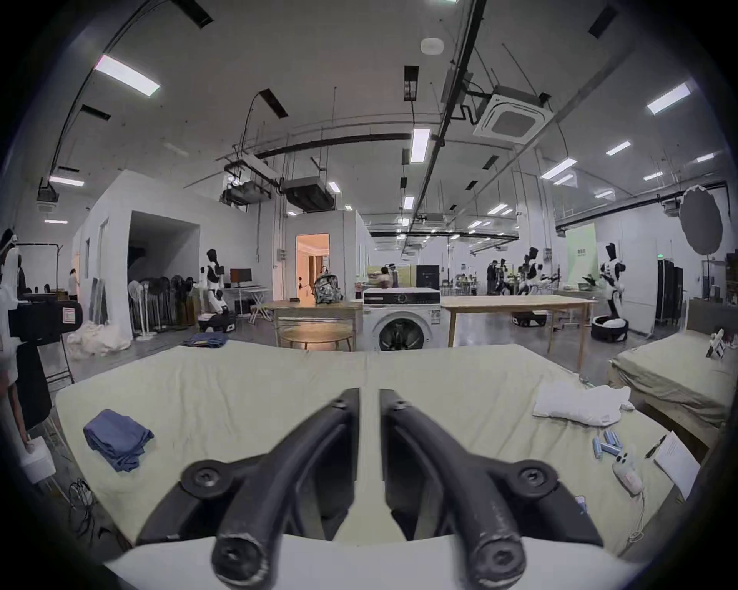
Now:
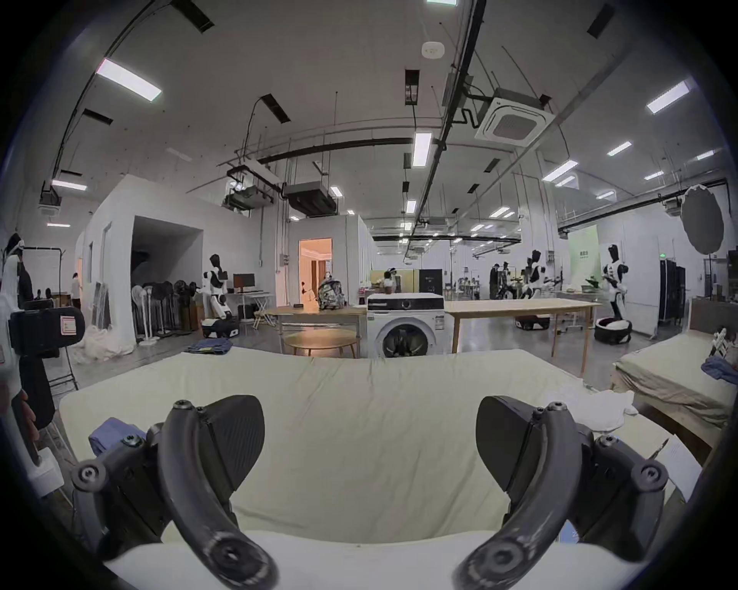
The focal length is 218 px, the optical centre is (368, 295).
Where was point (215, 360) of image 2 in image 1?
[211, 353]
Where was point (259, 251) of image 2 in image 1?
[256, 246]
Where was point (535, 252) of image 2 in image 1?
[532, 250]
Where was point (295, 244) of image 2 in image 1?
[292, 239]
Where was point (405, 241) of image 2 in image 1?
[402, 237]
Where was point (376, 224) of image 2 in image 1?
[374, 220]
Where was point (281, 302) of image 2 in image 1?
[278, 296]
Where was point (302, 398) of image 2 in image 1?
[297, 390]
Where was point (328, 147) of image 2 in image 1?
[326, 142]
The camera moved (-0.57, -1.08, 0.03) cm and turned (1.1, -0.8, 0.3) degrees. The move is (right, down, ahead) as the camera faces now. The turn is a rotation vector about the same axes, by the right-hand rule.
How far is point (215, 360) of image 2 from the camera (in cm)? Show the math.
Same point in image 1: (211, 353)
Lens distortion: too large to triangulate
Estimated depth ≈ 95.1 cm
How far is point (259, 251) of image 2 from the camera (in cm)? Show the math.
Same point in image 1: (256, 246)
Lens distortion: too large to triangulate
Estimated depth ≈ 615.0 cm
